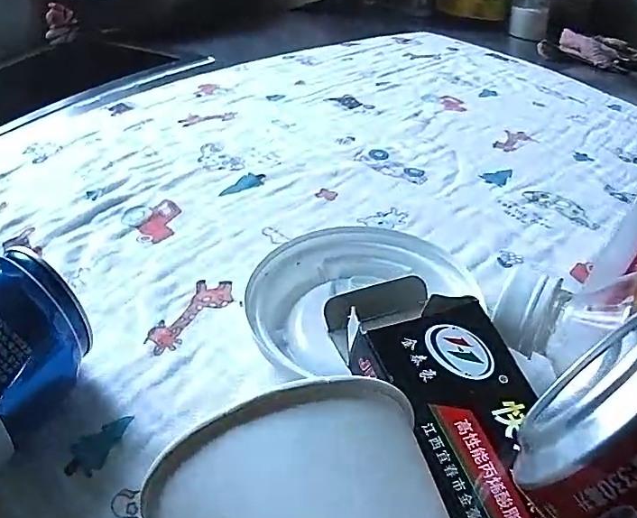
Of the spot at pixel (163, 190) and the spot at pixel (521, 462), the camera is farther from the spot at pixel (163, 190).
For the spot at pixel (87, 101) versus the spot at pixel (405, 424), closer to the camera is the spot at pixel (405, 424).
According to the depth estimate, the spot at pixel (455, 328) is 176 mm from the camera.
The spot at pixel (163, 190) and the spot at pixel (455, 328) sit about 219 mm from each other.
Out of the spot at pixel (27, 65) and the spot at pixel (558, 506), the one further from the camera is the spot at pixel (27, 65).
